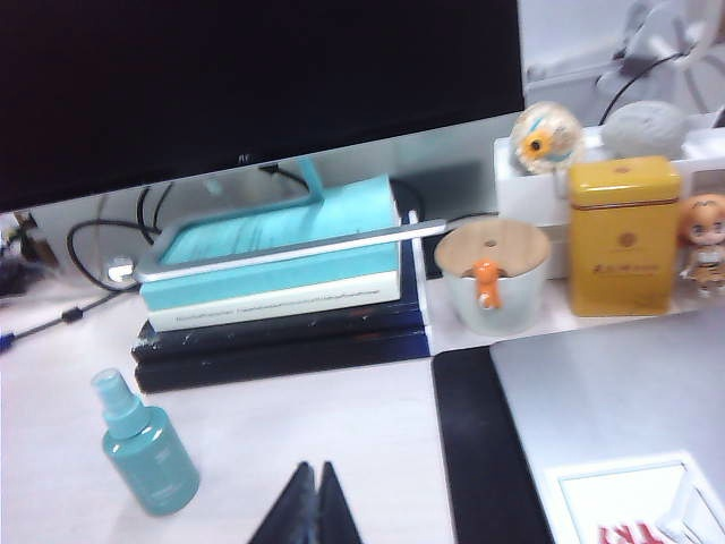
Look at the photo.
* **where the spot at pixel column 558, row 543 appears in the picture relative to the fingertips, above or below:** below
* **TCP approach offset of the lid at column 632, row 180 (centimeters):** 34.0
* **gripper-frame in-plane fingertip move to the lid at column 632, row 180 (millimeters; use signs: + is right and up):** [+217, -77]
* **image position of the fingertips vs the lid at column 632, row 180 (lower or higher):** lower
